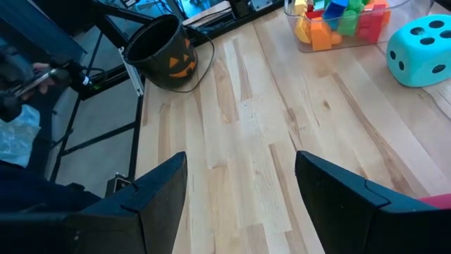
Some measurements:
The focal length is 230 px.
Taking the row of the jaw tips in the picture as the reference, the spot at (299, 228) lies below it.
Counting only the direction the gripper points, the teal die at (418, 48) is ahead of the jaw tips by 26.0 centimetres.
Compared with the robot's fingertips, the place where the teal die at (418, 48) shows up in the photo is higher.
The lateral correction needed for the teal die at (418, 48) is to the right.
